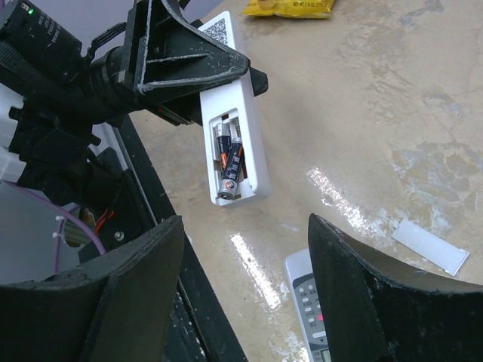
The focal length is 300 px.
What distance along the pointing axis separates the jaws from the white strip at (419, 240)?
61 mm

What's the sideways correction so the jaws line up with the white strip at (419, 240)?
right by 170 mm

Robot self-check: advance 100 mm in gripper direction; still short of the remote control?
no

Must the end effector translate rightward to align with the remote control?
yes

